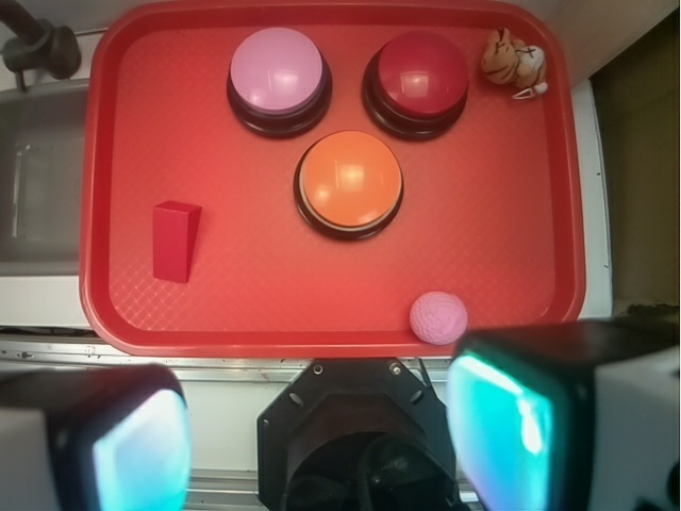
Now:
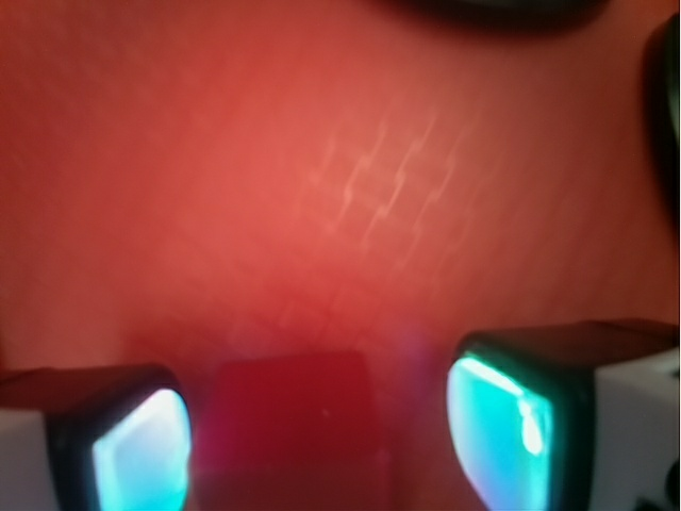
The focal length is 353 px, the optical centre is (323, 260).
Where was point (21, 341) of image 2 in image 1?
[106, 180]
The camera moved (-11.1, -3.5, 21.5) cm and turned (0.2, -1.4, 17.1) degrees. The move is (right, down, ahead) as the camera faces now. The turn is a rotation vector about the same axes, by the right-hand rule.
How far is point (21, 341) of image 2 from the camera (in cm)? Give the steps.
Match in image 1: (106, 180)
Lens distortion: too large to triangulate
Depth ≈ 9.6 cm
